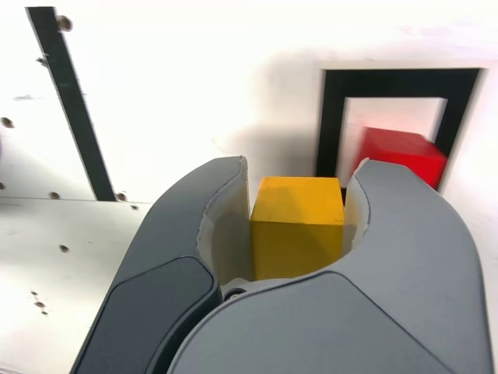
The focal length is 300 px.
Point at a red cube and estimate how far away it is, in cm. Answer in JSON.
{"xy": [401, 153], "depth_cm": 18.0}
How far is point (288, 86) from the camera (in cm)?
20.3
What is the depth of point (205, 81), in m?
0.207
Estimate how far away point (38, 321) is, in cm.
38.8
